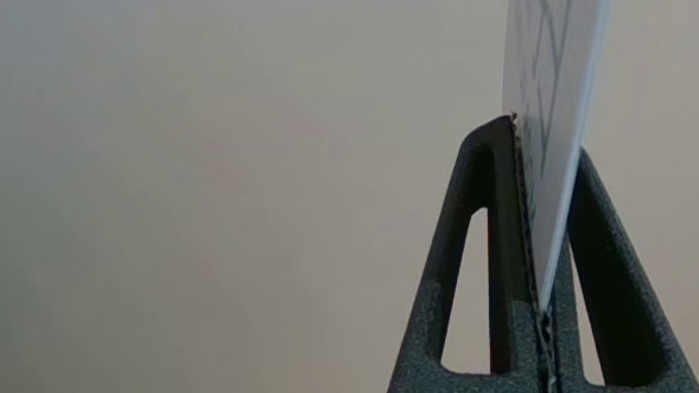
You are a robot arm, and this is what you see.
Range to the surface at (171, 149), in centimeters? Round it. Roughly 60 centimeters.
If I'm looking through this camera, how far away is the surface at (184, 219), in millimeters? 634 millimeters.
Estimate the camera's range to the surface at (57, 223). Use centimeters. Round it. Around 66 centimeters.
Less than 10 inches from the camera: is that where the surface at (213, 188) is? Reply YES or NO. NO
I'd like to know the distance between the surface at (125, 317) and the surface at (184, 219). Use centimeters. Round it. Approximately 13 centimeters.
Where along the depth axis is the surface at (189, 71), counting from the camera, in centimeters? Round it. Depth: 57 centimeters.
